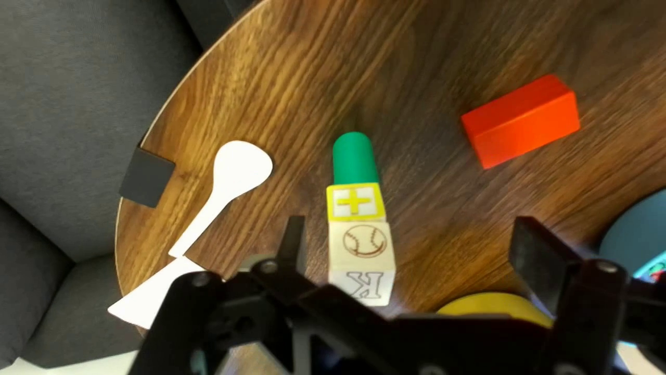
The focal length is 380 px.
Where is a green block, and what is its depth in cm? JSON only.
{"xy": [355, 168], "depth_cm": 23.2}
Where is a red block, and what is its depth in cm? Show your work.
Pixel: (526, 119)
Opposite edges: (510, 92), (536, 148)
Size in pixels = sqrt((536 - 510)^2 + (148 - 92)^2) = 62 px
True size ≈ 3.8 cm
Distance = focal length * true size / size in pixels = 380 * 3.8 / 62 = 23.3 cm
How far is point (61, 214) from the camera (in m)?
1.13
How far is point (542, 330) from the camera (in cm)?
9.0
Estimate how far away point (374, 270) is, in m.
0.17
